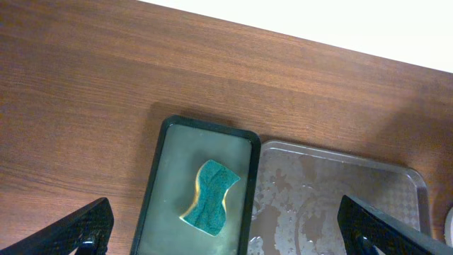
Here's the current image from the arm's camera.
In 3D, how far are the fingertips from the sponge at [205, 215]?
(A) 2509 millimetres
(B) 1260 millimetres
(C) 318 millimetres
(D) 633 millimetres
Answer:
C
